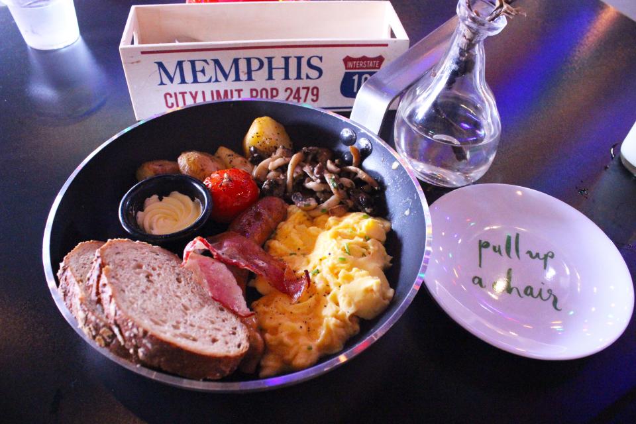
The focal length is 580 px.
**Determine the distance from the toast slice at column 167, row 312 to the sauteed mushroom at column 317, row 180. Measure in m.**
0.166

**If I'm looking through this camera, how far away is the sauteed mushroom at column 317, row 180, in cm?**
45.3

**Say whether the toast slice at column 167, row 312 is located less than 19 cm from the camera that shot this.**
No

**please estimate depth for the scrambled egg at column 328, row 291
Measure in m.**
0.385

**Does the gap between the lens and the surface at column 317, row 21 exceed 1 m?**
No

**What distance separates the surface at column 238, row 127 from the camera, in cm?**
48.8

